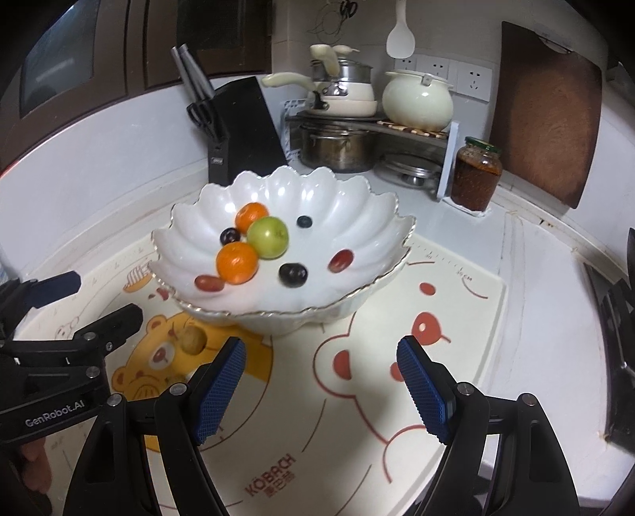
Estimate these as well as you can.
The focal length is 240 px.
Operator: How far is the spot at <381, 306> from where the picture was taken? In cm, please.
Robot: 24.7
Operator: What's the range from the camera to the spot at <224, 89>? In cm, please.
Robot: 32.1
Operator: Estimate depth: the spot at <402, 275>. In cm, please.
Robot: 28.2
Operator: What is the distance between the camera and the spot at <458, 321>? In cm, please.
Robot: 23.0
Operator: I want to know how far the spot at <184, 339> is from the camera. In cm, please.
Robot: 18.7
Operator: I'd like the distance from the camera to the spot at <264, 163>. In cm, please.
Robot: 46.8
